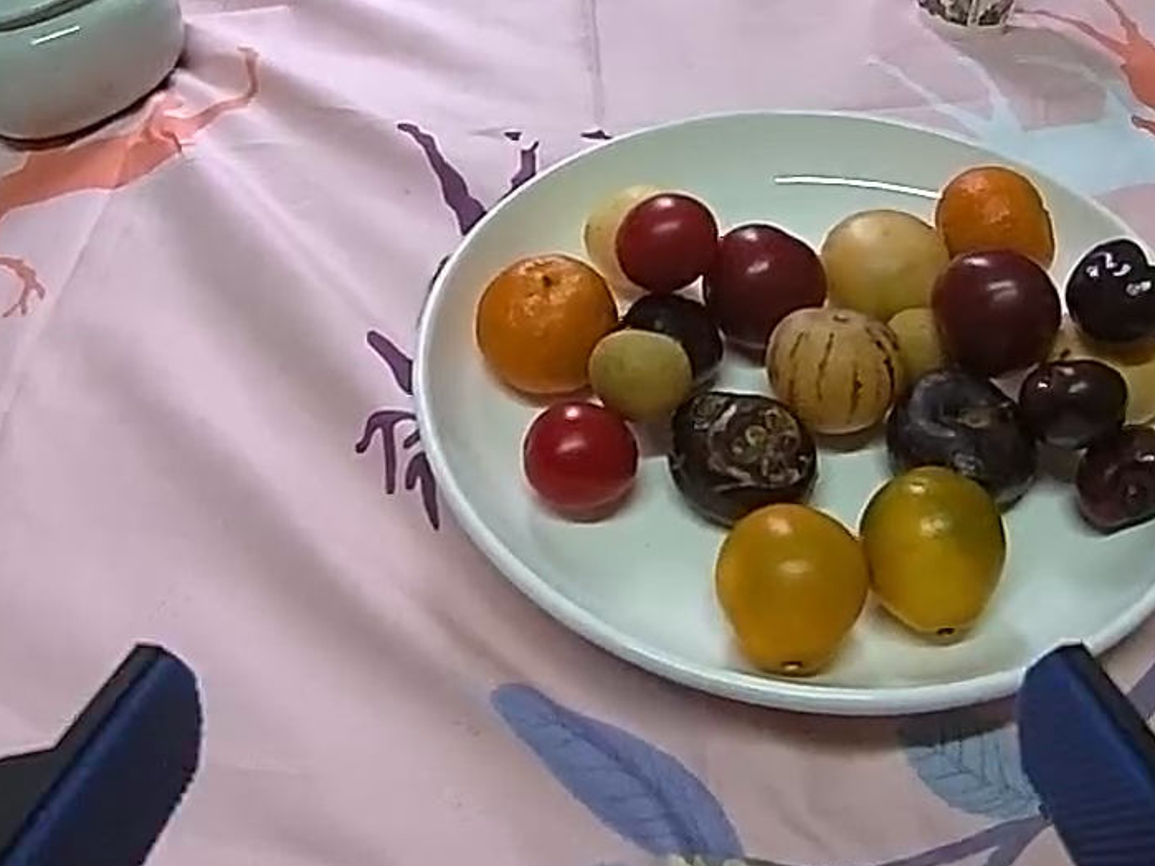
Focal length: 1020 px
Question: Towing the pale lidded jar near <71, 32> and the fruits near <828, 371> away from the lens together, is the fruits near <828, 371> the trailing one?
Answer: yes

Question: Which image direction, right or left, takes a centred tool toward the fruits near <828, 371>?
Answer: right

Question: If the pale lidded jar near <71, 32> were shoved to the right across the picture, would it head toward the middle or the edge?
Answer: the middle

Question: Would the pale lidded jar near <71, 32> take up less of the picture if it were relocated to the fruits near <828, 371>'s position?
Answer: no

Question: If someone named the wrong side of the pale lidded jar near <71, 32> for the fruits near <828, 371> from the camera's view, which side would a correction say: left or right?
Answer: right

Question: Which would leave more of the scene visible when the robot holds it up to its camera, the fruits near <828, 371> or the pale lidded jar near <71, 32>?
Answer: the fruits

